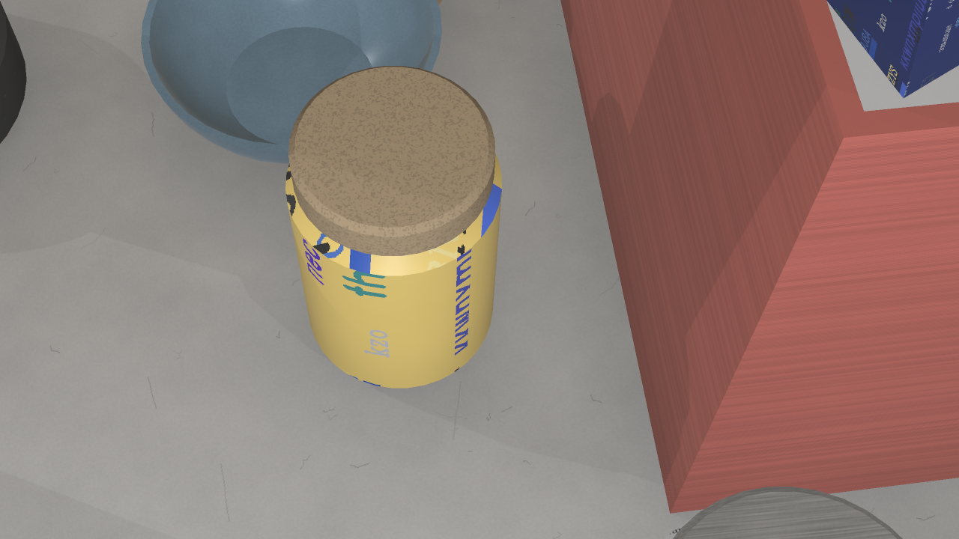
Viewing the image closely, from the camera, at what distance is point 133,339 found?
1.550 ft

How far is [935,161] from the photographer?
266mm

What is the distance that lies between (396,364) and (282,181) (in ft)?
0.34

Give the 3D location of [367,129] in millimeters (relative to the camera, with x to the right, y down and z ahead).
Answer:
(-33, -41, 390)

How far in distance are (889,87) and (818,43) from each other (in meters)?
0.15

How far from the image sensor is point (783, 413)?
14.90 inches

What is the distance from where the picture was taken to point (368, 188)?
1.247 ft

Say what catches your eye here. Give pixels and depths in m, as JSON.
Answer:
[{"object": "bowl", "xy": [273, 59], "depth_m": 0.530}]

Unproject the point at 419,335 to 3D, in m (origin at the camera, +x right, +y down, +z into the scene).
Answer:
(-0.019, 0.021, 0.425)

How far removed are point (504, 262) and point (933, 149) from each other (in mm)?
244

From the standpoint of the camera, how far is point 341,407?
18.17 inches

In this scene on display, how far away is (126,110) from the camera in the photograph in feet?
1.71

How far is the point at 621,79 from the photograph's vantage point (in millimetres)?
450

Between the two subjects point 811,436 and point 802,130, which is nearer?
point 802,130

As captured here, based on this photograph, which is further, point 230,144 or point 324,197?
point 230,144

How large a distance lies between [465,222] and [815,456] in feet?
0.44

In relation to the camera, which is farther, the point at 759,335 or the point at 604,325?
the point at 604,325

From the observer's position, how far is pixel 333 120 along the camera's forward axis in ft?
1.28
